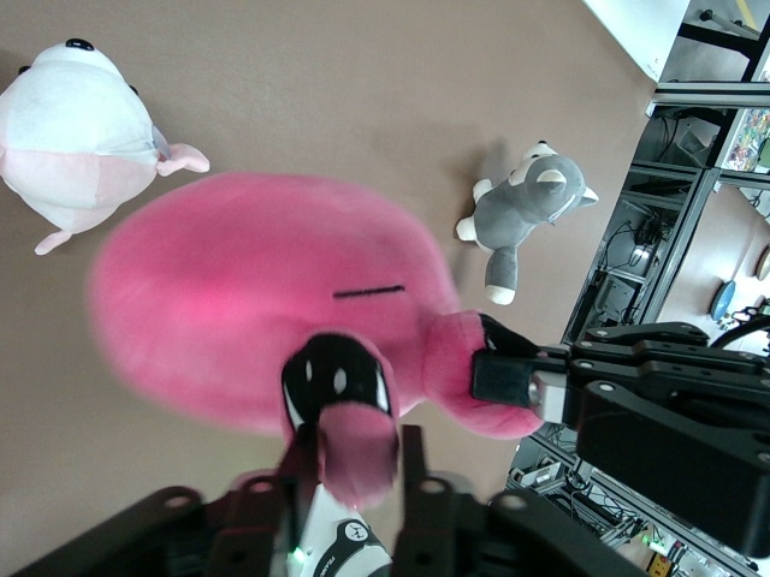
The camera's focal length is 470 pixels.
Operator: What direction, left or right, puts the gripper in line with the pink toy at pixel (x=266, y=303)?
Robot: left
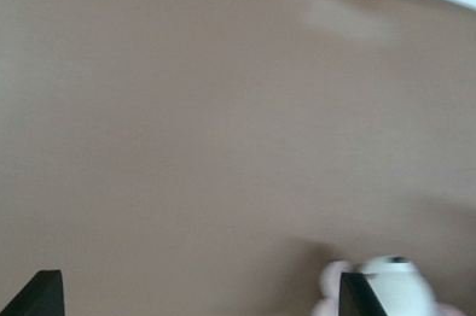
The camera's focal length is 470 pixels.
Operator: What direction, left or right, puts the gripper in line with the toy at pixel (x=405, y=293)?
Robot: right
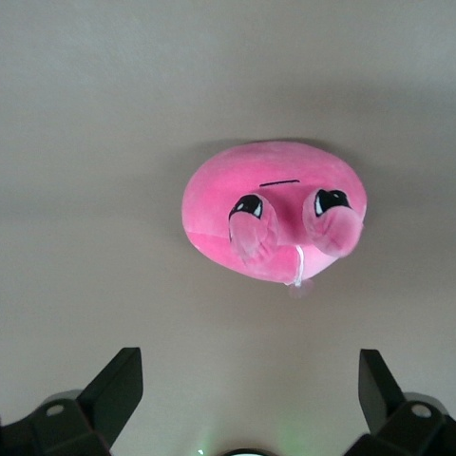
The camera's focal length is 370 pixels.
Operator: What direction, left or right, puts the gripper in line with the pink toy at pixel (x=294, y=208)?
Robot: right
